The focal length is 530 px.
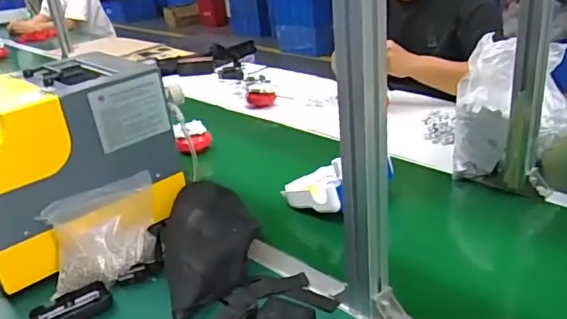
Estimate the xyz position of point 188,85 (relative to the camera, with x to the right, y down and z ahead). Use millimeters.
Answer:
(-292, -227, 1644)

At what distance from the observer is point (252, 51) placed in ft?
8.418

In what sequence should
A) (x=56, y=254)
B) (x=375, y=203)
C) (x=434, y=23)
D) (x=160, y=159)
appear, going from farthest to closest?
1. (x=434, y=23)
2. (x=160, y=159)
3. (x=56, y=254)
4. (x=375, y=203)

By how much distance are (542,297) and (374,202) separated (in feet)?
2.848

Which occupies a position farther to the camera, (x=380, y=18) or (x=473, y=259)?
(x=473, y=259)

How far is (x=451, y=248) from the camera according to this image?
1170 mm

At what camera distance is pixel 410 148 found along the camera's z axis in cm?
118.1

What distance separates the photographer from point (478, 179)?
0.989 metres

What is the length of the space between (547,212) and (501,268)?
15.0 centimetres

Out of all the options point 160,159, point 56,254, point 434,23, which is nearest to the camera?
point 56,254

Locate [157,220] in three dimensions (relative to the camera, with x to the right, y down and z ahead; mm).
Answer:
(-208, 101, 870)

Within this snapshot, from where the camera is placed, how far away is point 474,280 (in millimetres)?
1129

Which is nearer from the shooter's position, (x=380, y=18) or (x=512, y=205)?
(x=380, y=18)

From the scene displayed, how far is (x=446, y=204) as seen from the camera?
1.133m

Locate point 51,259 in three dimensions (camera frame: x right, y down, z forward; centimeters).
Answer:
(-35.3, 15.3, 80.6)

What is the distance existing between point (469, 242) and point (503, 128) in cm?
30.1

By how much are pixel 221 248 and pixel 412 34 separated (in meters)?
0.991

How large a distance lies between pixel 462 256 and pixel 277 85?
69.2 cm

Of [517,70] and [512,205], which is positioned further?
[512,205]

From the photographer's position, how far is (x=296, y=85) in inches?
59.84

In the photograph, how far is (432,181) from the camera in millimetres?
1151

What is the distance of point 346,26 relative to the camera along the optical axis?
1.795 ft

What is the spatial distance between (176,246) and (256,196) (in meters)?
0.727
